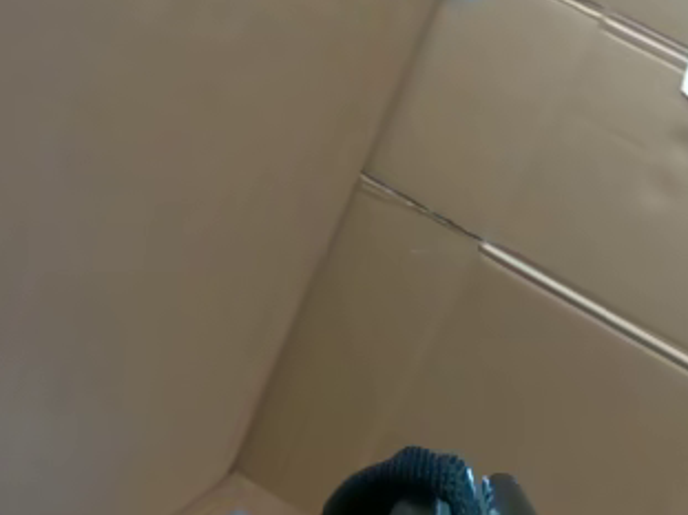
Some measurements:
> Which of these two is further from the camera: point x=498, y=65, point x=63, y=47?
point x=498, y=65
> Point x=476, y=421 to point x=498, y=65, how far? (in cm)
43.3 centimetres
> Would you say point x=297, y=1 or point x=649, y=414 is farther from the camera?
point x=649, y=414
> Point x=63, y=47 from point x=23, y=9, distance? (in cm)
3.4 centimetres
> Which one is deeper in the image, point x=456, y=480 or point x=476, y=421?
point x=476, y=421
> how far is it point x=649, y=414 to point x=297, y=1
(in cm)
59.5 centimetres
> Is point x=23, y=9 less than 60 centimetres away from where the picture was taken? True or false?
true
